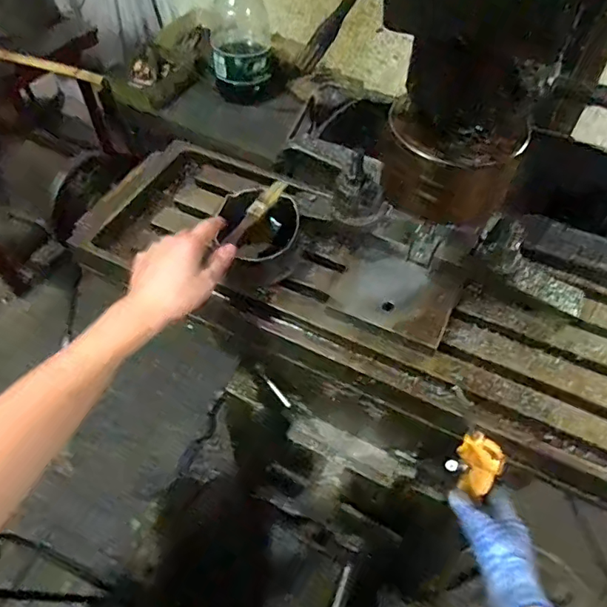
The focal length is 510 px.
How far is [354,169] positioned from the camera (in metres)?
0.559

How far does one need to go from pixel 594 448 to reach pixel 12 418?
0.519 metres

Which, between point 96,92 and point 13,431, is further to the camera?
point 96,92

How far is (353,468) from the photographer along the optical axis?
2.165 ft

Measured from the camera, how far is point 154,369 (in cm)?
148.4

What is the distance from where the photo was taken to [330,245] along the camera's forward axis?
64.2cm

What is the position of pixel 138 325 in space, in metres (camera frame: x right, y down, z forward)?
(-0.145, 0.019, 0.446)

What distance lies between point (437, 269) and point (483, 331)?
8.7cm

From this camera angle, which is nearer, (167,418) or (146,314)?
(146,314)

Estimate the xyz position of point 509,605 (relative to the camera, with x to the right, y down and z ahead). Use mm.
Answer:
(186, 272, 467)

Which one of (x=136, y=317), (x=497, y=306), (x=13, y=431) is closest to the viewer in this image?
(x=13, y=431)

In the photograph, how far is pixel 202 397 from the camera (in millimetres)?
1540

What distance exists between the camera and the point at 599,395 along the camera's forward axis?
0.521 m

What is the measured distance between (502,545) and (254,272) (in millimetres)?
384

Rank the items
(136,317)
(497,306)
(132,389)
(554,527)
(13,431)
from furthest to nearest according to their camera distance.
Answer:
(132,389) > (554,527) > (497,306) > (136,317) > (13,431)

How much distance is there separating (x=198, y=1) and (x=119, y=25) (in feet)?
1.221

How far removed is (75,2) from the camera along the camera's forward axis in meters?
1.967

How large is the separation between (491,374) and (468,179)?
20.6cm

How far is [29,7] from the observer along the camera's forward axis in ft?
4.701

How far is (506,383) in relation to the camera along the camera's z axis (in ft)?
1.748

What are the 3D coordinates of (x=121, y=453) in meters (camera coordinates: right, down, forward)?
(-0.514, 0.421, 1.435)

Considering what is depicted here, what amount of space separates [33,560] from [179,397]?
1.732 feet

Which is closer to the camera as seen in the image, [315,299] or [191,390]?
[315,299]
